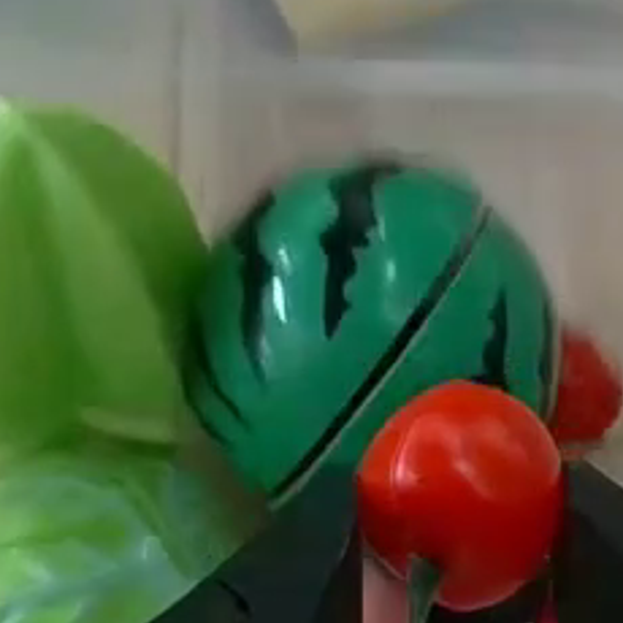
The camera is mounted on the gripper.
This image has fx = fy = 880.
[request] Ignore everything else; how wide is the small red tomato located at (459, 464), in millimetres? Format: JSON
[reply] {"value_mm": 22}
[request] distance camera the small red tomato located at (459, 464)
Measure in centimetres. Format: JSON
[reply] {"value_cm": 9.1}
